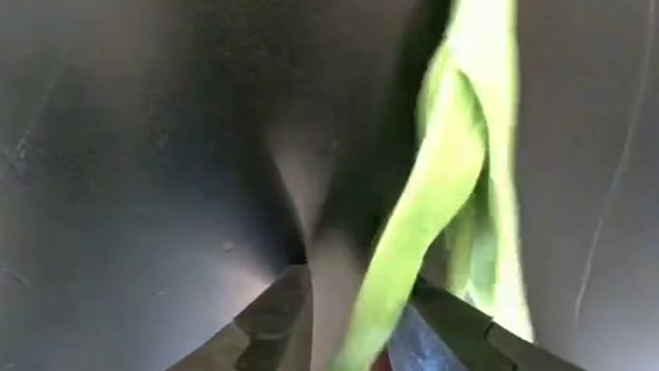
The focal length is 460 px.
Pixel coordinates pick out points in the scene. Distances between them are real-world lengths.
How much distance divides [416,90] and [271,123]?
0.030 metres

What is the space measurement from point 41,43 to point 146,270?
5.0 cm

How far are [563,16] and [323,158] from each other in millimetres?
55

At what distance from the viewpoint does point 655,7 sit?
9.6 centimetres

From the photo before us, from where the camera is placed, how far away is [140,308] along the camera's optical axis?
104 millimetres

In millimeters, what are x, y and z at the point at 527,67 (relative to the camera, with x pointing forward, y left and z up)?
(96, -40, 24)

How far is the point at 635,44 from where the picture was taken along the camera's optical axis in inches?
3.89

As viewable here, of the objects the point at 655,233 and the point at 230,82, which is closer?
the point at 230,82

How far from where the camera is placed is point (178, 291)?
10.4 centimetres

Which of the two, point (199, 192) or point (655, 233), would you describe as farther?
point (655, 233)

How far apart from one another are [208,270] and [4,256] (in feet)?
0.138

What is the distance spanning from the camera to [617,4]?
0.309 ft

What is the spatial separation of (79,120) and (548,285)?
12.1cm

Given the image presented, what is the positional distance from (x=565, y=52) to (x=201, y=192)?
80 mm

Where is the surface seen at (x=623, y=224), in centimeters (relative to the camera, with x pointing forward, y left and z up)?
(12.1, -7.6, -1.0)

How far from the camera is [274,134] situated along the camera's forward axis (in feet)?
0.301

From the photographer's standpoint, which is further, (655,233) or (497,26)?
(655,233)

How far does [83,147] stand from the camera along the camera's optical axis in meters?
0.085

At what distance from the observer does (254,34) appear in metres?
0.083

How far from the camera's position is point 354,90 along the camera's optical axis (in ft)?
0.299

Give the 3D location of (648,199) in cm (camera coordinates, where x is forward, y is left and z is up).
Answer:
(11.9, -8.1, -0.4)
